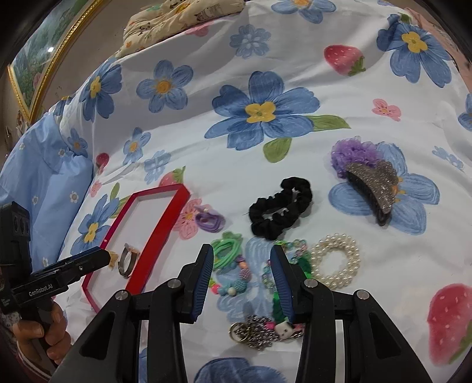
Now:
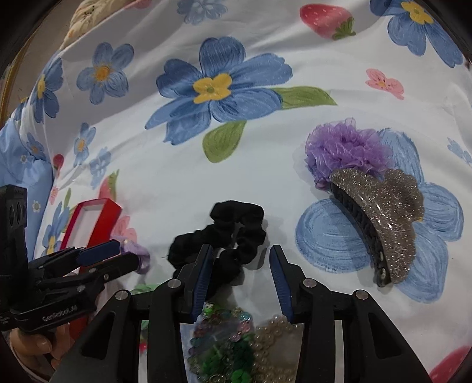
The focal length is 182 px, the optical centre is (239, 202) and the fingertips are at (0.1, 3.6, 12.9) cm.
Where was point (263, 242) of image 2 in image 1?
[311, 200]
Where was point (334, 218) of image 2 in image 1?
[349, 191]
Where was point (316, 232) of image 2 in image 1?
[339, 197]
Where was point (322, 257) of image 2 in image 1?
[344, 208]
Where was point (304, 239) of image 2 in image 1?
[333, 200]
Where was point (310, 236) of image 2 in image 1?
[336, 199]
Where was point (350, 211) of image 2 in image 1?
[358, 186]
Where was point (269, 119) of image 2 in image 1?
[306, 137]
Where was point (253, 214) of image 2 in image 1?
[305, 185]
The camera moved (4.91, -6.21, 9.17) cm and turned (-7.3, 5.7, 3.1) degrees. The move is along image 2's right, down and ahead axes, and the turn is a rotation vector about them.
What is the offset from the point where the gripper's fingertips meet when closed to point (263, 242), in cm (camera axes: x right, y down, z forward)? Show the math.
Match in image 1: (311, 200)
Lens distortion: small
Corrected for the turn = (311, 200) rotated by (7.3, -5.7, -3.1) degrees = (291, 174)
Disparity in y = 174 − 242 = -68 px
Pixels from centre = 174 − 202 = -28 px
Depth = (focal length × move down − pixels from centre × move ahead) ÷ disparity = (182 × (-6.21) − (-28) × 9.17) ÷ (-68) = (-1130.22 − (-256.76)) ÷ (-68) = -873.46 ÷ (-68) = 12.8 cm
Right of the camera = (x − centre x) × depth ÷ focal length = (263 − 239) × 12.8 ÷ 182 = 1.7 cm
Down from the camera = (y − centre y) × depth ÷ focal length = (242 − 202) × 12.8 ÷ 182 = 2.8 cm
From the fingertips = (right, down, depth) − fingertips = (1.7, 2.8, 12.8) − (0.1, 3.6, 12.9) = (1.6, -0.8, -0.1) cm
If I closed now, would that point be between the fingertips? yes
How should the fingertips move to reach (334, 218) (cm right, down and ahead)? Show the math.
Match in image 1: (349, 191)
Lens distortion: too large to triangulate
Depth by eye ≈ 12.7 cm
Right of the camera ≈ 7.4 cm
Down from the camera ≈ 1.3 cm
From the fingertips = (right, down, depth) − fingertips = (7.4, 1.3, 12.7) − (0.1, 3.6, 12.9) = (7.3, -2.3, -0.2) cm
If I closed now, would that point be between the fingertips? no
